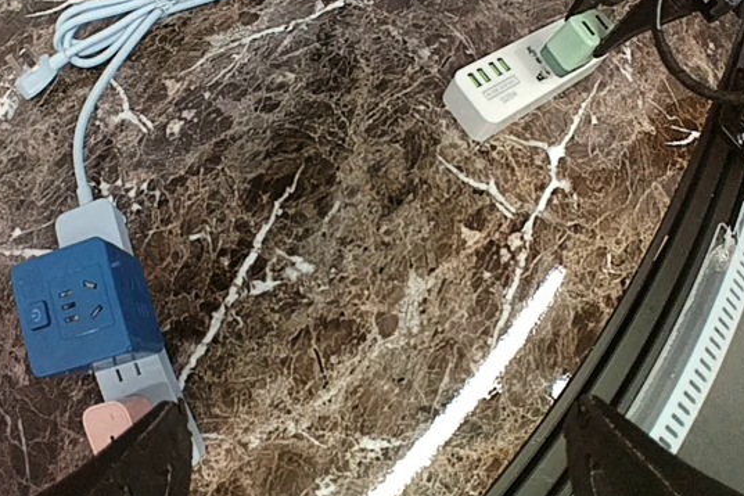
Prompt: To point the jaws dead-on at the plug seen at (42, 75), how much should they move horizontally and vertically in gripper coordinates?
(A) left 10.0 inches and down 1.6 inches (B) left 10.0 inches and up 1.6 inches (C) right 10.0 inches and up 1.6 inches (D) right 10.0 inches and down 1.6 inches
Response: (B) left 10.0 inches and up 1.6 inches

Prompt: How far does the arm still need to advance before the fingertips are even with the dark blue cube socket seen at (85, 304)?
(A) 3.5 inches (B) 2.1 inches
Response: (A) 3.5 inches

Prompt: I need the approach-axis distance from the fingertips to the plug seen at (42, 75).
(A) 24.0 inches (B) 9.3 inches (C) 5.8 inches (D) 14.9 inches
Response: (B) 9.3 inches

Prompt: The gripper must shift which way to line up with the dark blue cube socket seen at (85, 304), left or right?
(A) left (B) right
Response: (A) left

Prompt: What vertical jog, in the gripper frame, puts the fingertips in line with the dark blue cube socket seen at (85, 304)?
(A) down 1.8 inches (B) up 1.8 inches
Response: (A) down 1.8 inches

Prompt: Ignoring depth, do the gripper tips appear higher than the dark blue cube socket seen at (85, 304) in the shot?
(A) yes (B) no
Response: (B) no

